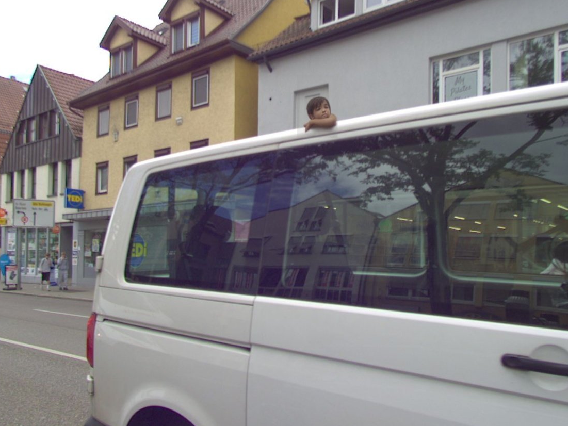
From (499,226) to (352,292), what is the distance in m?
2.28

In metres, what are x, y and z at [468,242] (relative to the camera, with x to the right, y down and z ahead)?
(0.53, 0.08, 1.51)

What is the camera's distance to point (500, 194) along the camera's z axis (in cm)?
146

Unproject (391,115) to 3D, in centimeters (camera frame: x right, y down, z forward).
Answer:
(33, -29, 162)

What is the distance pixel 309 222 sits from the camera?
6.04 ft

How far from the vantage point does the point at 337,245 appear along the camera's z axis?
176 cm

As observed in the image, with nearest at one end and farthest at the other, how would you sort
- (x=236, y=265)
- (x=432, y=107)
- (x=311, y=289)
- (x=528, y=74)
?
(x=528, y=74) < (x=432, y=107) < (x=236, y=265) < (x=311, y=289)

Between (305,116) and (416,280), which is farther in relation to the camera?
(416,280)

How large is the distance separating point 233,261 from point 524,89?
1.37 metres

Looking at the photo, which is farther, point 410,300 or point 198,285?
point 410,300

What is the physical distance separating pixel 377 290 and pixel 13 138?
31.1 metres

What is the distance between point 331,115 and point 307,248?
46cm

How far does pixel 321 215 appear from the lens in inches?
70.0

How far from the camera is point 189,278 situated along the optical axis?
294 centimetres

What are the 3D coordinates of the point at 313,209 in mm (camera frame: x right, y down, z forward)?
(99, -10, 1754)

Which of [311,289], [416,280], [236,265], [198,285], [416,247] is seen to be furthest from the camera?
[311,289]

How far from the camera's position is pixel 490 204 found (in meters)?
1.42

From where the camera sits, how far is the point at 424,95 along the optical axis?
154cm

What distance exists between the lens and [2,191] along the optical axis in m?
30.1

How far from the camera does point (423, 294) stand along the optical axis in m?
3.34

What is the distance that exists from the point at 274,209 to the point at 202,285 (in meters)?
1.13

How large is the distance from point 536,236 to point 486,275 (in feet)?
6.01

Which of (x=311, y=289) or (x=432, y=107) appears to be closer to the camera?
(x=432, y=107)
